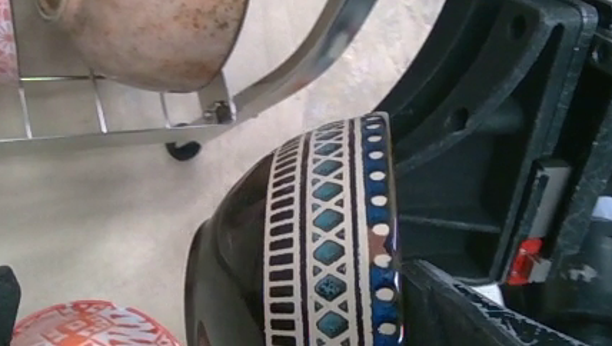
Prompt: Of the surface at 336,328 and the surface at 353,72, which sits deeper in the scene?
Response: the surface at 353,72

Prompt: What's the camera depth reading for the surface at 584,159?
Response: 20.2 centimeters

Prompt: how far between the surface at 137,286 and the surface at 584,159
Response: 24.7 centimeters

